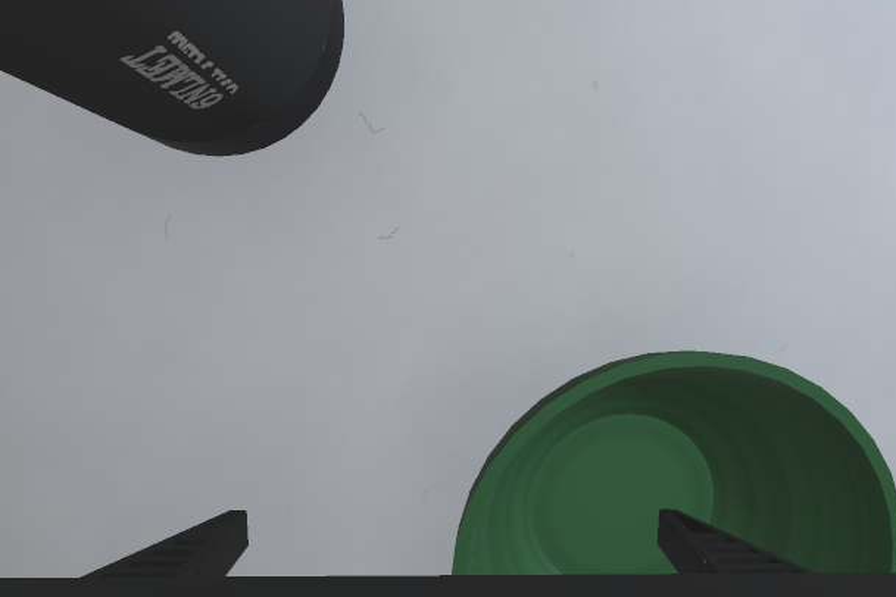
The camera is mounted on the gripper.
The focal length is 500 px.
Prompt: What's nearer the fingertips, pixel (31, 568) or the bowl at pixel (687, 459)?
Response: bowl

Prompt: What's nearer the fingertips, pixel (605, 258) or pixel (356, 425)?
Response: pixel (356, 425)

